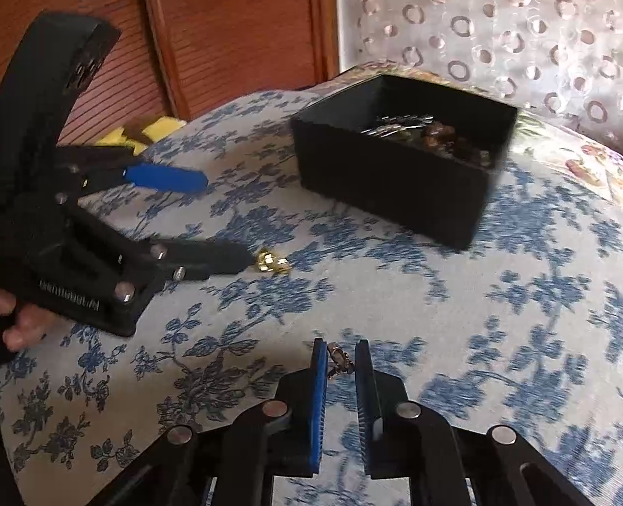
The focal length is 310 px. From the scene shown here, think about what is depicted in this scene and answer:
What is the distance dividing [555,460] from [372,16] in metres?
2.39

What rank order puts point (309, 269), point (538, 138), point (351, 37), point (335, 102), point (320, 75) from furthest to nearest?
1. point (351, 37)
2. point (320, 75)
3. point (538, 138)
4. point (335, 102)
5. point (309, 269)

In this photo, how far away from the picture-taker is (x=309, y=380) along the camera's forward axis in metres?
0.09

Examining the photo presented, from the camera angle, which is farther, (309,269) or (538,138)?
(538,138)

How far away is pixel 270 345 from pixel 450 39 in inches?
84.35

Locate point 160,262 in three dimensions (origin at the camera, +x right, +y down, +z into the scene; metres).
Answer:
(-0.059, 0.003, 0.110)

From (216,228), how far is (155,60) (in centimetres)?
84.0

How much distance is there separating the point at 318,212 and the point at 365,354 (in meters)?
0.12

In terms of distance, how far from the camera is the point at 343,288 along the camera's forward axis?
162 mm

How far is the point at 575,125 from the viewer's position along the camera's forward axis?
1262 mm

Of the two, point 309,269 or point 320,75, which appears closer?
point 309,269

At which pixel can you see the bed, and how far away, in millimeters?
(568, 317), 126 millimeters

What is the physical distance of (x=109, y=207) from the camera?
0.26 meters

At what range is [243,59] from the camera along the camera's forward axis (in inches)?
36.19

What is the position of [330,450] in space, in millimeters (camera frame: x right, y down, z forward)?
(6, 80, 107)

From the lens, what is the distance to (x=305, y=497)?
3.72 inches

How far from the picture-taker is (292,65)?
1.11 meters

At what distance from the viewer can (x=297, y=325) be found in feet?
0.49
